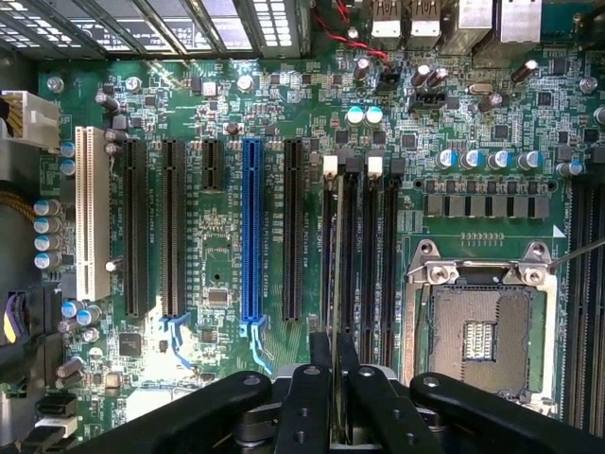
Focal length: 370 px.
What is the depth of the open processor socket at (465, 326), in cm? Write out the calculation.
Real span ~ 7.7 cm
Opposite edges: (405, 326), (556, 327)
Span in the image = sqrt((556 - 405)**2 + (327 - 326)**2) = 151 px
Distance from the camera = focal length * real span / span in the image = 370 * 7.7 / 151 = 18.9 cm
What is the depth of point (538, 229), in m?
0.185
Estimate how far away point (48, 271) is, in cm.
19.7
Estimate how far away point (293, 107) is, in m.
0.189
